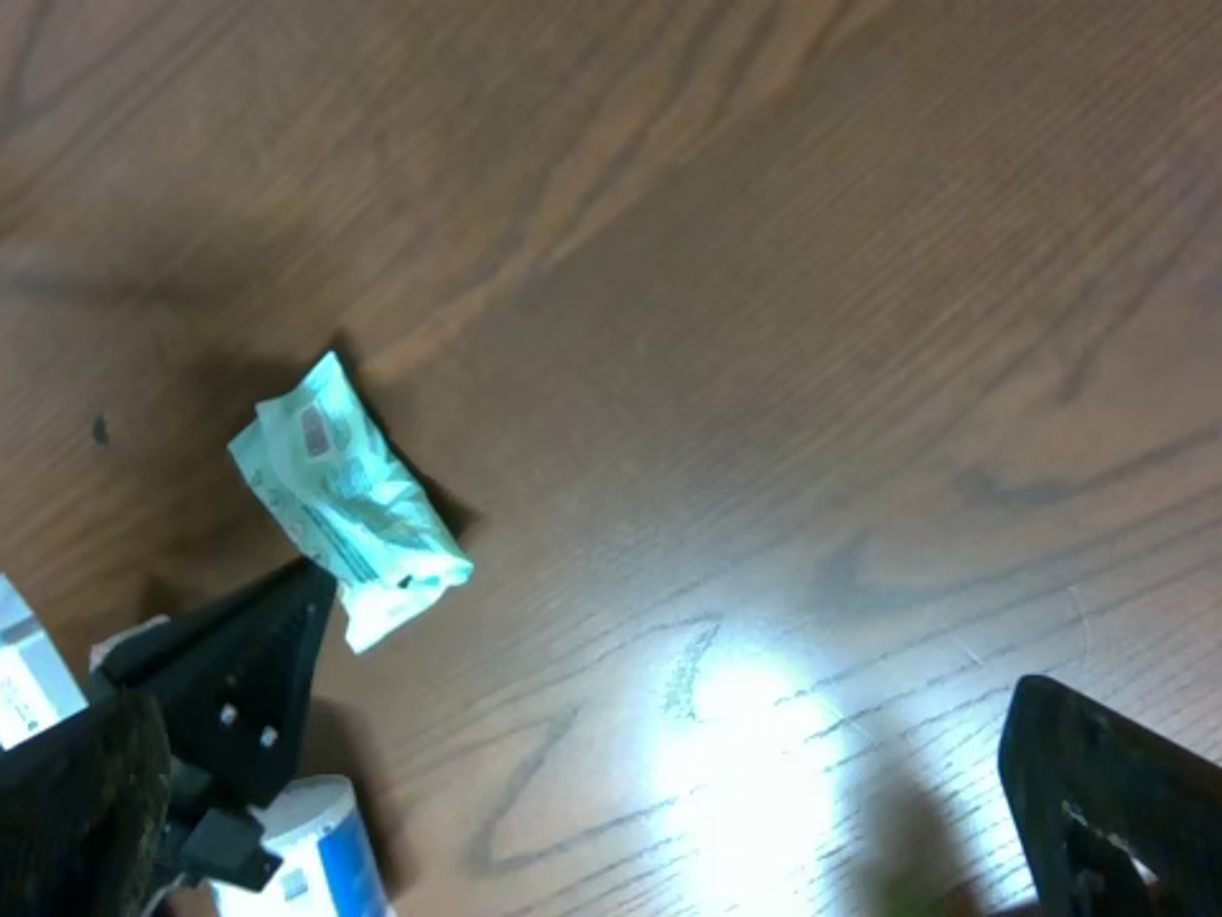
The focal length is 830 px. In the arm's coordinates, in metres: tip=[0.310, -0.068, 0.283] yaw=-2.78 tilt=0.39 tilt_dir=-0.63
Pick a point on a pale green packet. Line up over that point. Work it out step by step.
Pale green packet: pixel (332, 482)
Where the gripper would land: (713, 468)
Error right in the image ≈ -0.181 m
Error up in the image ≈ -0.011 m
Image right, in the arm's axes = (cos(yaw), sin(yaw)) = (cos(-2.78), sin(-2.78)) = (-0.935, -0.354)
Image up, in the arm's axes = (-sin(yaw), cos(yaw)) = (0.354, -0.935)
Move = error right · image right + error up · image up = -0.181 · (-0.935, -0.354) + (-0.011) · (0.354, -0.935) = (0.165, 0.074) m
Target = tip + move = (0.310, -0.068) + (0.165, 0.074) = (0.475, 0.006) m
Length of the move = √(0.165² + 0.074²) = 0.181 m
Lined up already (within 0.02 m)? 0.181 ≥ 0.02, so no
